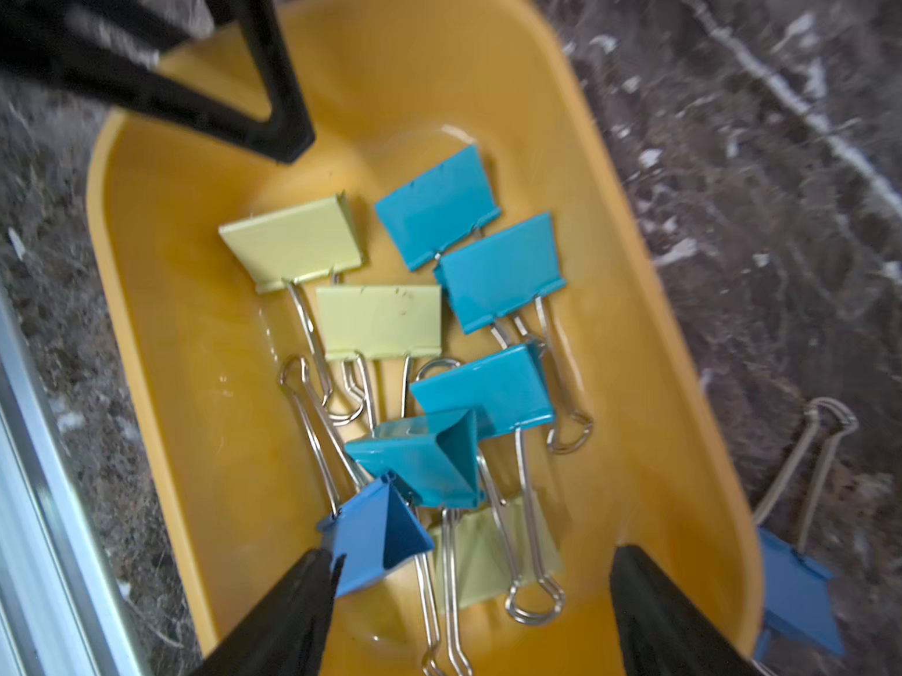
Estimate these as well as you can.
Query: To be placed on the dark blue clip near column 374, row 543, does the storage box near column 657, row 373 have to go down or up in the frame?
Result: down
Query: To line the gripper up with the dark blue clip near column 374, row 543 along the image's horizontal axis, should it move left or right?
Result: left
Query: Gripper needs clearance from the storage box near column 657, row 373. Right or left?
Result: left
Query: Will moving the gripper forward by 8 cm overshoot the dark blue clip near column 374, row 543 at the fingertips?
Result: yes
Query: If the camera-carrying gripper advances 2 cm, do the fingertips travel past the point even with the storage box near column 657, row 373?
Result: no
